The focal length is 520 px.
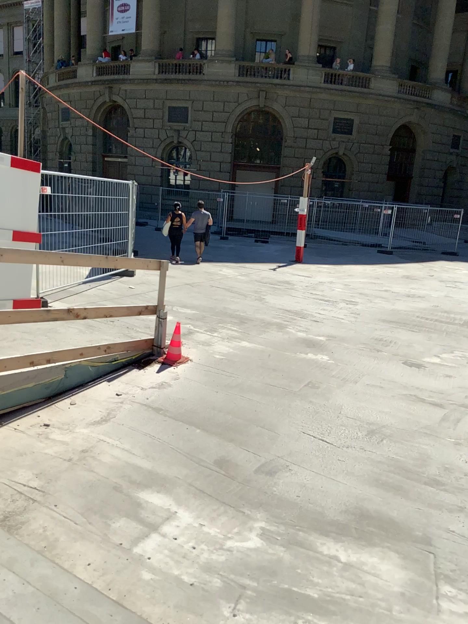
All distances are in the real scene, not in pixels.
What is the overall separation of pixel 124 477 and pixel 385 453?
213 cm

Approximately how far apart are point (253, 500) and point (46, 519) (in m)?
1.36

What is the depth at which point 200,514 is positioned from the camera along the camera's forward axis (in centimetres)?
343

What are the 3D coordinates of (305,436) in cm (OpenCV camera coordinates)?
(61, 110, 454)

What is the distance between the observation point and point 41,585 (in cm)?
253

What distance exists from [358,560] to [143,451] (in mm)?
1826

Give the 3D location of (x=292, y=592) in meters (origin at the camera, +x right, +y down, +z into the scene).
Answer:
(0.31, 1.53, 2.81)

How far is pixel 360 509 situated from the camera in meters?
3.57

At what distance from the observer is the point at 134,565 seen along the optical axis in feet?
9.61

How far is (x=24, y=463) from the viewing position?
3887 mm

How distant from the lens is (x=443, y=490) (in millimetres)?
3834

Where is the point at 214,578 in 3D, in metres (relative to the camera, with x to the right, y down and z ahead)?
(-0.11, 1.48, 2.87)

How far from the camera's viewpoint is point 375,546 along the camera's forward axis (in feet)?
10.6

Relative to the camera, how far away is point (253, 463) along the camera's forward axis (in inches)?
160

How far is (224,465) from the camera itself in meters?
4.00
